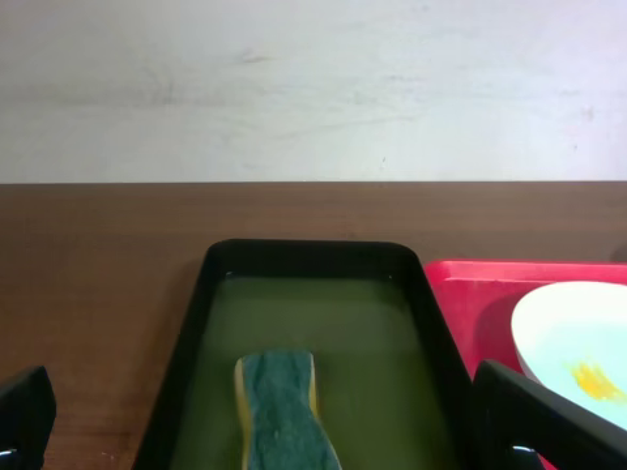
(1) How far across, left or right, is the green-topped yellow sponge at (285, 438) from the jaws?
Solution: From here, 0.5 in right.
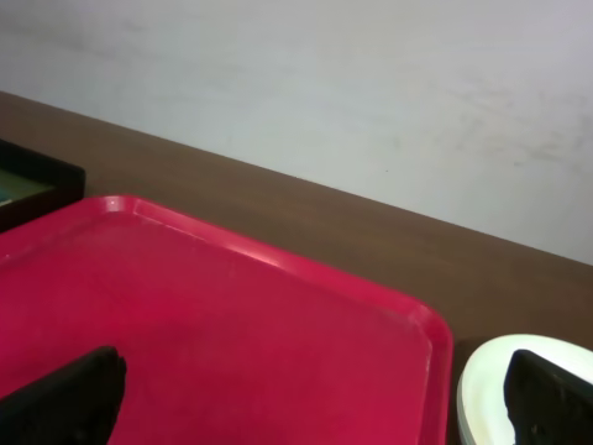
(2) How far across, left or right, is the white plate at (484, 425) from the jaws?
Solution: From here, 4.9 in right.
